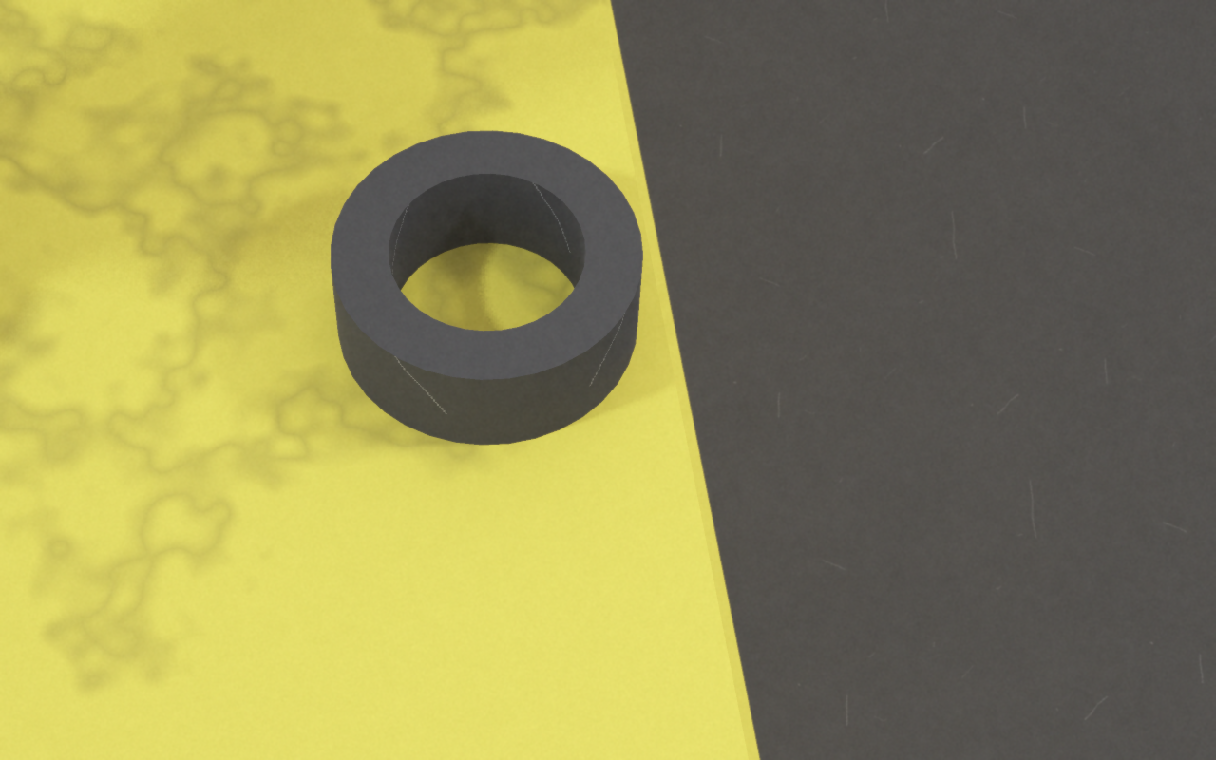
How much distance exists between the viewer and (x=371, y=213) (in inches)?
14.76

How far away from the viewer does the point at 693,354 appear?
3.833 ft

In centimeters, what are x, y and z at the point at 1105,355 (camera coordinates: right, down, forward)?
(25.6, -1.2, 117.7)

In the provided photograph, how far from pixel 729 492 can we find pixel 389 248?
2.496 ft

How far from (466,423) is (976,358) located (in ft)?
2.73

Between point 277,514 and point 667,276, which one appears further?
point 667,276

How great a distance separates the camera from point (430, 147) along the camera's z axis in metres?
0.38

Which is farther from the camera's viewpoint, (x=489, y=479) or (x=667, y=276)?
(x=667, y=276)

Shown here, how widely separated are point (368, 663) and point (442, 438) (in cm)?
4.2

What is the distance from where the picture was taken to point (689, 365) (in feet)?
3.82

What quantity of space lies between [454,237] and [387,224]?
2.1 cm

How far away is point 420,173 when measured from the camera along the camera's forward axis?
38.0 centimetres

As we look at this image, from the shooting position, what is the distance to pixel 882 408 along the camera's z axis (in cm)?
115.4

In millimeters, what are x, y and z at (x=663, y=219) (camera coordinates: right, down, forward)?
(30, -85, 1216)

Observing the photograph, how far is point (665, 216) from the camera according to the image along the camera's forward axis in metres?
1.22

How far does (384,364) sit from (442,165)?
0.04 meters

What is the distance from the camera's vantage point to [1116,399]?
45.73 inches

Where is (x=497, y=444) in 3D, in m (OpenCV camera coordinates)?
(-0.018, 0.010, 0.373)

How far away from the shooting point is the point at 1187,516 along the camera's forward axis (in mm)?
1124

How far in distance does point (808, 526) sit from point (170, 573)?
2.542 ft
